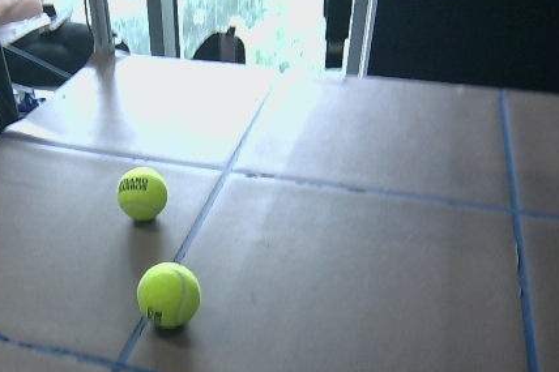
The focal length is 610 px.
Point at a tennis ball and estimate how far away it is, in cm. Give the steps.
Location: (169, 293)
Edge pixels: (169, 263), (169, 328)
Apparent size = 328 - 263 = 65 px
Physical size ≈ 6.9 cm
Distance from the camera = focal length × physical size / apparent size = 610 × 6.9 / 65 = 64.8 cm
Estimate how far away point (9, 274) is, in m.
0.745
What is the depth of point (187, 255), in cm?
76.2
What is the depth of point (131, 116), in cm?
107.8
